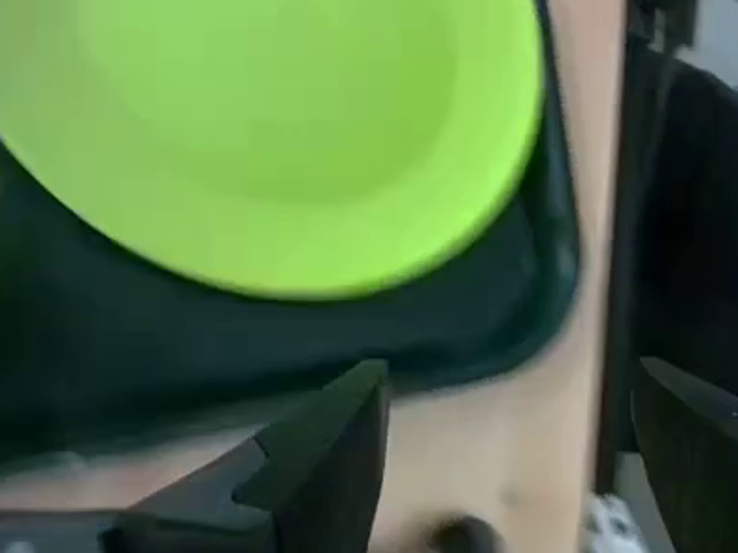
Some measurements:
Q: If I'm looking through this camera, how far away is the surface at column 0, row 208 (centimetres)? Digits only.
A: 24.6
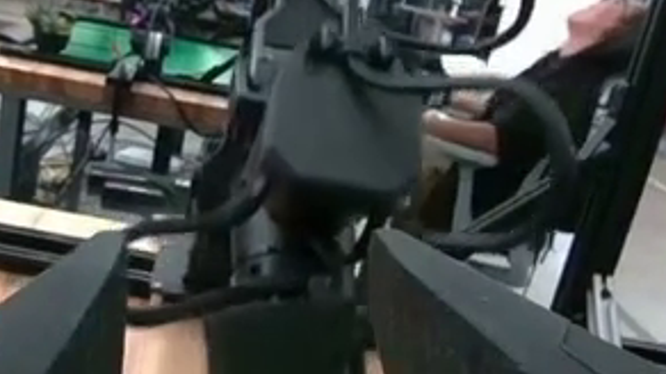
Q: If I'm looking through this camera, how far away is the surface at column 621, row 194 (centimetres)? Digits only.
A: 76.3
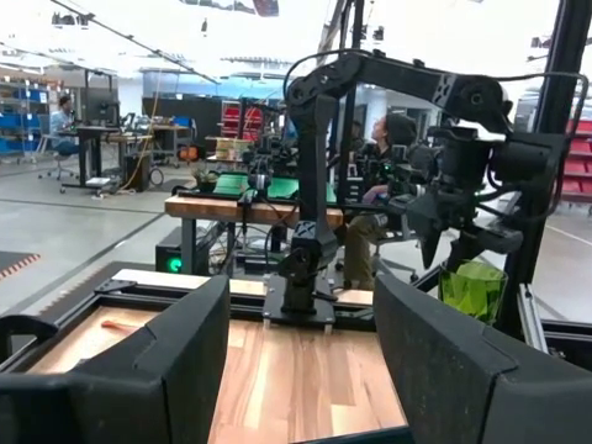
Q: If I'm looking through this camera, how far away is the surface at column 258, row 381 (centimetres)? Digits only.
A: 54.4
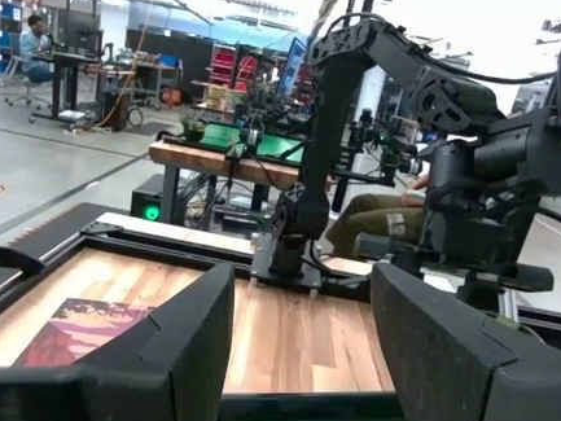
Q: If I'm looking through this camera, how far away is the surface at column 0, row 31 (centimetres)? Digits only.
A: 515.0
